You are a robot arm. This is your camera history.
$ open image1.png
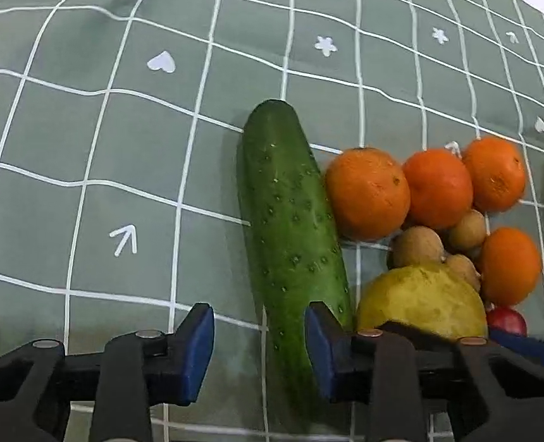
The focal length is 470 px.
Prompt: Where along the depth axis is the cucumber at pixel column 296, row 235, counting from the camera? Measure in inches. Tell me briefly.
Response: Around 7.8 inches.

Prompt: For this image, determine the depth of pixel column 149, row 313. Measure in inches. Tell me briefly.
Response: Depth: 7.7 inches.

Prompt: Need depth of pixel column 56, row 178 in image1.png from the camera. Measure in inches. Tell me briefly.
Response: Approximately 7.8 inches.

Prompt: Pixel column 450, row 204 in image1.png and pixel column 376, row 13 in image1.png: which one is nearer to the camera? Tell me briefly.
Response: pixel column 450, row 204 in image1.png

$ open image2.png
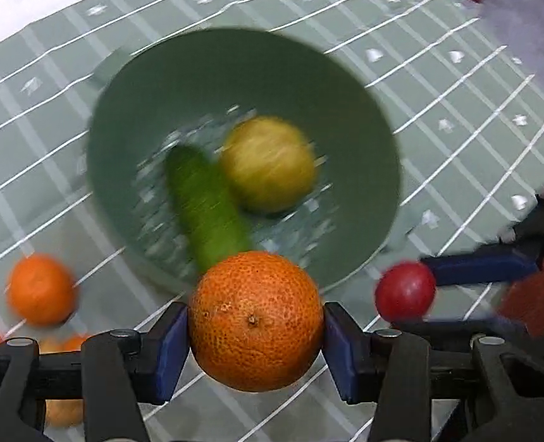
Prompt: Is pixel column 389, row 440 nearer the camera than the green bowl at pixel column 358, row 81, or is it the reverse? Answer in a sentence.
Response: Pixel column 389, row 440 is the nearer one.

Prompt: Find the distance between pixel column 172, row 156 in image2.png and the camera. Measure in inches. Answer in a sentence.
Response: Its depth is about 12.3 inches.

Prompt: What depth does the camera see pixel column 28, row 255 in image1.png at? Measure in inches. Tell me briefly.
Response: About 7.3 inches.

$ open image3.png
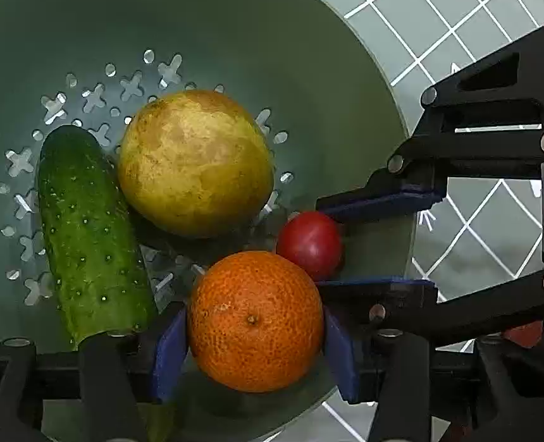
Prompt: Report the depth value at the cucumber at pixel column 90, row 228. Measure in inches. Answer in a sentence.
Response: The depth is 6.4 inches.

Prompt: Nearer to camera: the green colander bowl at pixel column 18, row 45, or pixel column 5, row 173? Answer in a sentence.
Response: The green colander bowl at pixel column 18, row 45 is closest.

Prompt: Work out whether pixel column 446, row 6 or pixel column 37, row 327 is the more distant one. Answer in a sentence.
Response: The farther one is pixel column 446, row 6.

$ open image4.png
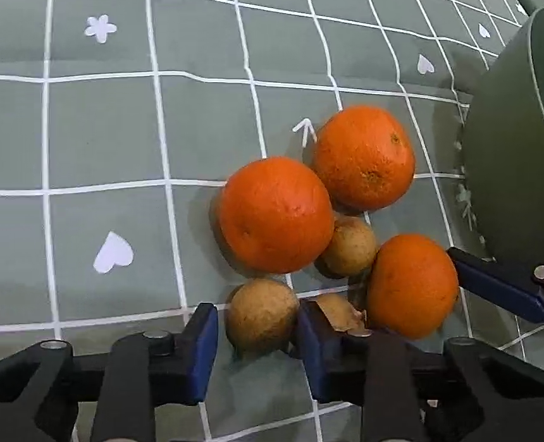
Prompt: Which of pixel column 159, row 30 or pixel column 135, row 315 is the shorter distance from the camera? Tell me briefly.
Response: Should be pixel column 135, row 315.

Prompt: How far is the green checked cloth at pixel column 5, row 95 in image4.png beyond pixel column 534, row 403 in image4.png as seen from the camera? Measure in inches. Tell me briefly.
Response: 3.8 inches farther.

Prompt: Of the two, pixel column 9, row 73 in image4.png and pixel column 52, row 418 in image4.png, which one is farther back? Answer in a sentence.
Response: Pixel column 9, row 73 in image4.png is deeper.

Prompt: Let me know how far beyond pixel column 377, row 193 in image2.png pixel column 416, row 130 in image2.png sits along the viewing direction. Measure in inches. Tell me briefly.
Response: Just about 3.9 inches.

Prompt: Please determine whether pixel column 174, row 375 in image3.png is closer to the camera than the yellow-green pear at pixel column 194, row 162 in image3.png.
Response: Yes

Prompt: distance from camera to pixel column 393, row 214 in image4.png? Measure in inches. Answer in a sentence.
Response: Its depth is about 8.9 inches.

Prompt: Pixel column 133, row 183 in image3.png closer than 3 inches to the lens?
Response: No

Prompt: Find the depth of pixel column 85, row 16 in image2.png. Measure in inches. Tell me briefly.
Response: Estimated at 15.4 inches.

